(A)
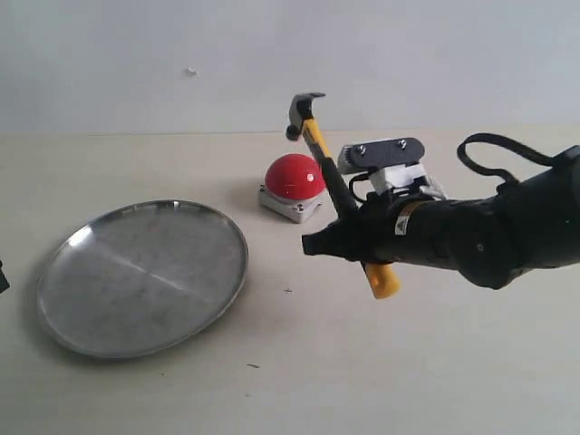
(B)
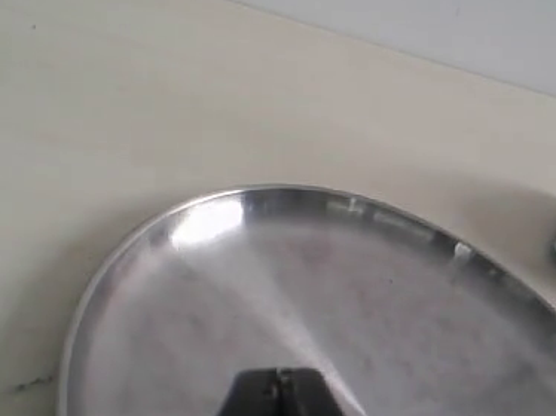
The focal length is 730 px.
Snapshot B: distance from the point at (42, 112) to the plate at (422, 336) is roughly 225 millimetres
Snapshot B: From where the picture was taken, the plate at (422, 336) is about 351 millimetres away.
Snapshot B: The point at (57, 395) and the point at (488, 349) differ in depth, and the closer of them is the point at (57, 395).
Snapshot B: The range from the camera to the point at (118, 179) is 366 millimetres.
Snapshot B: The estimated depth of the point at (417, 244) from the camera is 389 millimetres.
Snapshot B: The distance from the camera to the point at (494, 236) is 444 millimetres.
